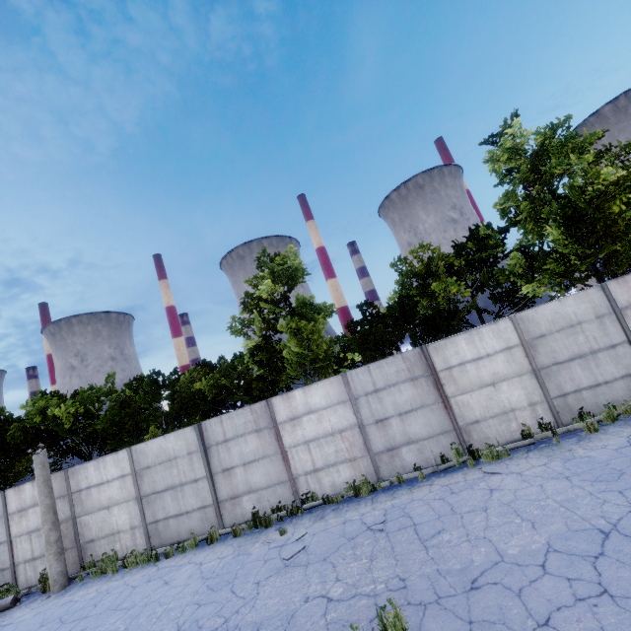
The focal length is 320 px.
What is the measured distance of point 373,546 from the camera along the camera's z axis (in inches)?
276

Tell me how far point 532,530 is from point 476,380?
4.94 m

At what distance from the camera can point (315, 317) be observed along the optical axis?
13.6 m

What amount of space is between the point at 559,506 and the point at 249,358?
11.1m

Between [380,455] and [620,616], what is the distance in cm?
694

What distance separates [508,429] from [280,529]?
25.2ft

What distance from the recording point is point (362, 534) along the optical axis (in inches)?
301

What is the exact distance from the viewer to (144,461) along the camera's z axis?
11.9 meters

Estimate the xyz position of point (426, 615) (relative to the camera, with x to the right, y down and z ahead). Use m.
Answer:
(1.68, 4.54, 4.77)

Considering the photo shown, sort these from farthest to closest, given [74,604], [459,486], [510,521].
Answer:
[74,604] > [459,486] > [510,521]

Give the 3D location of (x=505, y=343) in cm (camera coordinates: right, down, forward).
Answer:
(610, 90, 1015)

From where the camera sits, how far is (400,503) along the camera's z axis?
8.55 meters

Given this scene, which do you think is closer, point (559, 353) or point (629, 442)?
point (629, 442)

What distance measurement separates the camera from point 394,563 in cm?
620

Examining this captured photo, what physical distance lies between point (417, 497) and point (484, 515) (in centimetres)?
210

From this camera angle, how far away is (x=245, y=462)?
11328 mm

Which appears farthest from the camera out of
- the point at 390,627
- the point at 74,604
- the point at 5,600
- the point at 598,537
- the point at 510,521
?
the point at 5,600

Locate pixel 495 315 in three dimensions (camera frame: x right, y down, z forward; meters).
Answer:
(9.46, 0.03, 16.59)

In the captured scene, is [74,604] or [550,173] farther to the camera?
[550,173]

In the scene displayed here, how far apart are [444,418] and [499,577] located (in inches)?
218

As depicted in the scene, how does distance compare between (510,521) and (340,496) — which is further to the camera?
(340,496)

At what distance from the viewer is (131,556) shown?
1059 cm

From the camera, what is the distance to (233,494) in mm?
11203
